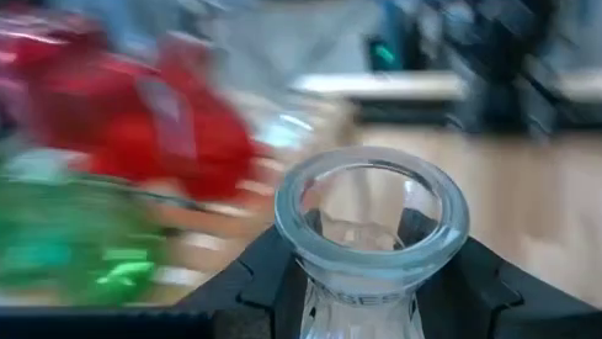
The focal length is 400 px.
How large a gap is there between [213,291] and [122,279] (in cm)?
17.9

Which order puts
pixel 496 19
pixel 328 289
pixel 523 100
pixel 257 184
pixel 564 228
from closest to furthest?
pixel 328 289, pixel 257 184, pixel 564 228, pixel 496 19, pixel 523 100

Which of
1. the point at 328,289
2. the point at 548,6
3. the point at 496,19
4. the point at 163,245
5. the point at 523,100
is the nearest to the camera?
the point at 328,289

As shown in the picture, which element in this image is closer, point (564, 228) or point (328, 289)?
point (328, 289)

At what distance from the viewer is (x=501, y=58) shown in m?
0.488

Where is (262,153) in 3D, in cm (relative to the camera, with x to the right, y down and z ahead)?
(-2.9, -1.3, 31.3)

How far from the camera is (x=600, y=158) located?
1.469ft

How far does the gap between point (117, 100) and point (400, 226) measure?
244mm

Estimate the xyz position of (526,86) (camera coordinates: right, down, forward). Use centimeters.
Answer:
(30.3, -11.1, 51.4)

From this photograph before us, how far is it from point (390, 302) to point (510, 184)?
1.411 feet

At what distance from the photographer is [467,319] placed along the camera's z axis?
2.76 inches

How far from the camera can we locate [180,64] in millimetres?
239

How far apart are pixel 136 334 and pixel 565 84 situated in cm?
68.5

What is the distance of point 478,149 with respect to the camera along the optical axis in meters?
0.521

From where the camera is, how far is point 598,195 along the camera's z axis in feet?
1.328

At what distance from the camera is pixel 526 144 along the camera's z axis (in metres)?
0.502

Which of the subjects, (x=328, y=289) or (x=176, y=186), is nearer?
(x=328, y=289)

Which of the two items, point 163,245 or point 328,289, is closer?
point 328,289

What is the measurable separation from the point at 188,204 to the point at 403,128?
1.376 feet

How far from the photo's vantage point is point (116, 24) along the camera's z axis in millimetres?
316

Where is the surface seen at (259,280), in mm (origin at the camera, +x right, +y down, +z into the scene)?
(-7, 18, 67)

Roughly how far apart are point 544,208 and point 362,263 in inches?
16.38

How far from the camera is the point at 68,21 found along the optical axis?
0.907ft
